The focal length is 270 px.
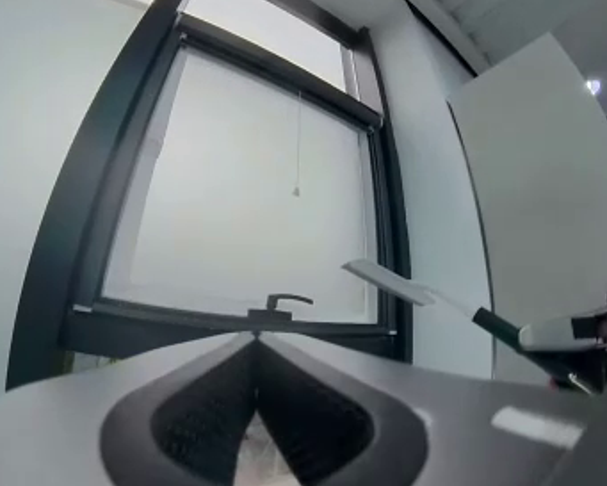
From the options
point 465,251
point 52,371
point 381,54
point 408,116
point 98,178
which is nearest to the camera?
point 52,371

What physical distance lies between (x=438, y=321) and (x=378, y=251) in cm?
28.2

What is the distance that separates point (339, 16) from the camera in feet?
3.77

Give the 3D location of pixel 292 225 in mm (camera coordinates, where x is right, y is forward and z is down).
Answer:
(-29, 763, -50)

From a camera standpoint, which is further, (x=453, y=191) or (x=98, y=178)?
(x=453, y=191)

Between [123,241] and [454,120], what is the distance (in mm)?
1026

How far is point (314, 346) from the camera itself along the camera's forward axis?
0.331 ft

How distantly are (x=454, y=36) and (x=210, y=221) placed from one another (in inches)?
71.48

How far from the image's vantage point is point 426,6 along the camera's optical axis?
1.13 metres

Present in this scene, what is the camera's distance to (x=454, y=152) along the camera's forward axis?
2.612ft

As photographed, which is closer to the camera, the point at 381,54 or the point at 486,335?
the point at 486,335

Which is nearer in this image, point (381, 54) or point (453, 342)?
point (453, 342)

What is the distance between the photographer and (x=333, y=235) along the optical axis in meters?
0.85

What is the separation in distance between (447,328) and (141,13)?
1319mm

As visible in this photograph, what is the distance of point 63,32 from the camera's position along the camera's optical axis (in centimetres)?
40.7

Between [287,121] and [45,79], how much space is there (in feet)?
2.35

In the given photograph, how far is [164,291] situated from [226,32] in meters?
0.74

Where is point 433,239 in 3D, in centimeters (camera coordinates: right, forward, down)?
(41.0, 83.0, -0.5)

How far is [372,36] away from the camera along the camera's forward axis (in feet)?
3.88

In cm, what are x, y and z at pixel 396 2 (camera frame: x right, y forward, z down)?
(52.9, 105.8, -120.4)

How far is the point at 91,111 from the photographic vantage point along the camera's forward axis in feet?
1.24

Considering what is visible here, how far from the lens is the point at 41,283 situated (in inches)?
11.74

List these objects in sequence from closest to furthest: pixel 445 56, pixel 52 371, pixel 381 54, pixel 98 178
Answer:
pixel 52 371 < pixel 98 178 < pixel 381 54 < pixel 445 56
